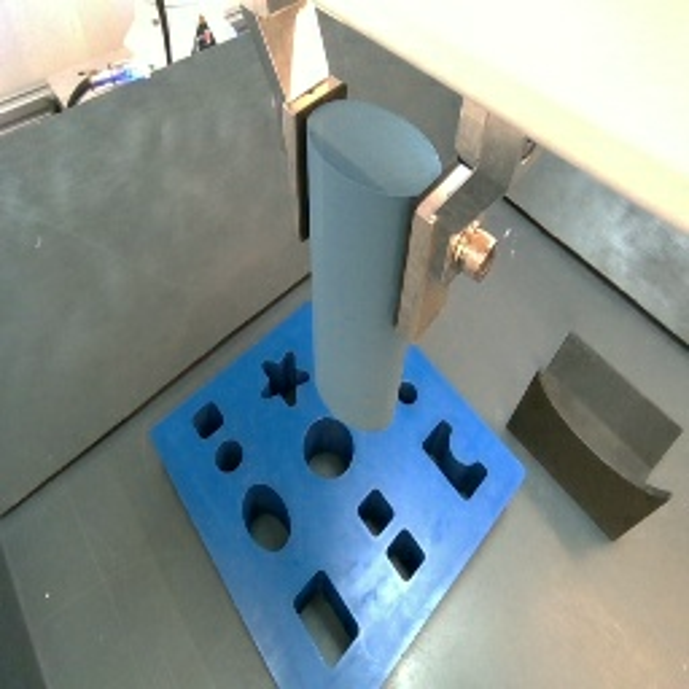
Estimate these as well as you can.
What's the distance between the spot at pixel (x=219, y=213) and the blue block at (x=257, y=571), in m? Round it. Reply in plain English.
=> They're about 0.27m apart.
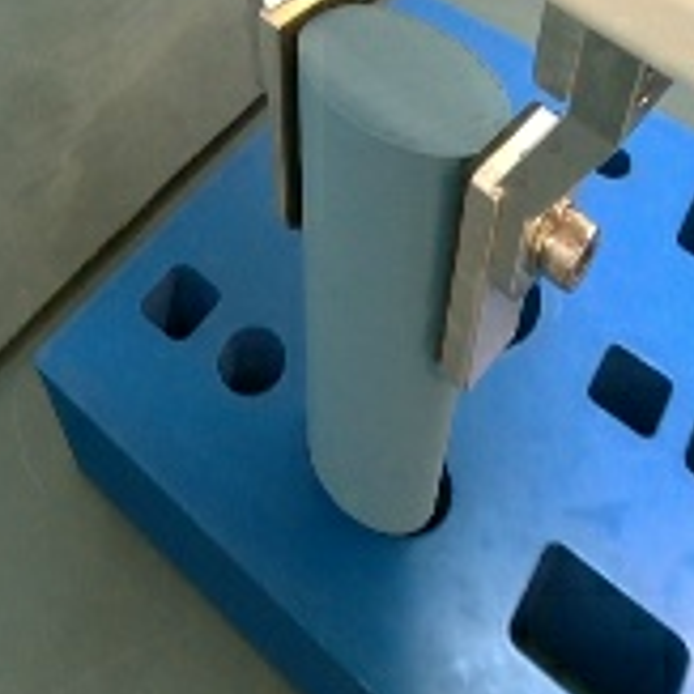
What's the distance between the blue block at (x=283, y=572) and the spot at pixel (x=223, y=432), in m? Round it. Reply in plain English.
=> They're about 0.04m apart.
